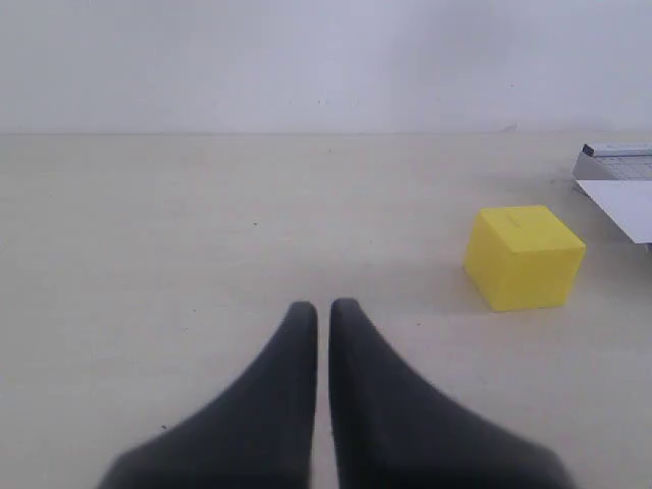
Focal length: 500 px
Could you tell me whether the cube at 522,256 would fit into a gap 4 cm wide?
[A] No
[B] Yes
A
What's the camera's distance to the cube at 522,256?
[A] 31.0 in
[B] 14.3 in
B
